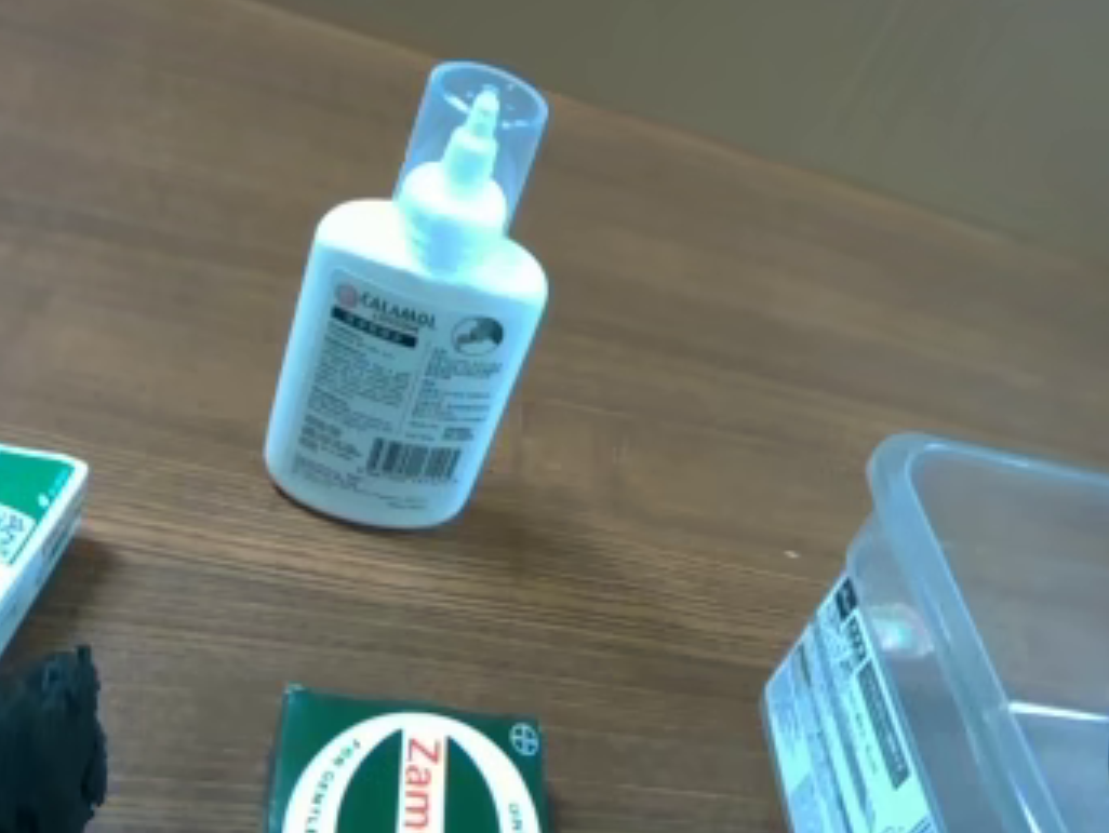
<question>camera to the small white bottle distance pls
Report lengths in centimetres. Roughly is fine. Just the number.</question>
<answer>26</answer>
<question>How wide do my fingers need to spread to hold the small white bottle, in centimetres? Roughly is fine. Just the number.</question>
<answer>6</answer>
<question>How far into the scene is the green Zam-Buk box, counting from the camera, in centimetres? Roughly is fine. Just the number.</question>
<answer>22</answer>
